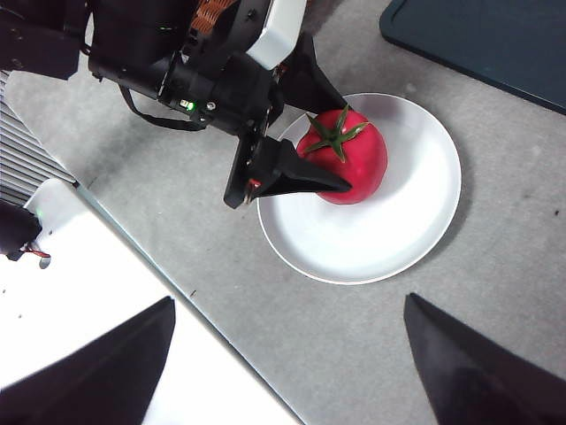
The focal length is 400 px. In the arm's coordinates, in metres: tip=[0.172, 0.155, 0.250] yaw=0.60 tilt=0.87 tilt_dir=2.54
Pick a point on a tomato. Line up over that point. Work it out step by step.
Tomato: pixel (346, 165)
Going straight down, the gripper lands at: (404, 359)
Gap right in the image ≈ -0.018 m
Gap up in the image ≈ 0.141 m
Image right, in the arm's axes = (cos(yaw), sin(yaw)) = (cos(0.60), sin(0.60)) = (0.825, 0.565)
Image up, in the arm's axes = (-sin(yaw), cos(yaw)) = (-0.565, 0.825)
Move = gap right × image right + gap up × image up = -0.018 × (0.825, 0.565) + 0.141 × (-0.565, 0.825) = (-0.095, 0.106) m
Goal = tip + move = (0.172, 0.155) + (-0.095, 0.106) = (0.077, 0.261) m
Distance to move = √((-0.095)² + 0.106²) = 0.142 m
Already lined up (within 0.02 m)? 0.142 ≥ 0.02, so no
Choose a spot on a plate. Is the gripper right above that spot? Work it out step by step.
Plate: pixel (398, 239)
Going straight down, the gripper lands at: (404, 359)
Gap right in the image ≈ 0.008 m
Gap up in the image ≈ 0.096 m
Image right, in the arm's axes = (cos(yaw), sin(yaw)) = (cos(0.60), sin(0.60)) = (0.825, 0.565)
Image up, in the arm's axes = (-sin(yaw), cos(yaw)) = (-0.565, 0.825)
Move = gap right × image right + gap up × image up = 0.008 × (0.825, 0.565) + 0.096 × (-0.565, 0.825) = (-0.048, 0.084) m
Goal = tip + move = (0.172, 0.155) + (-0.048, 0.084) = (0.124, 0.239) m
Distance to move = √((-0.048)² + 0.084²) = 0.097 m
Lined up (within 0.02 m)? 0.097 ≥ 0.02, so no
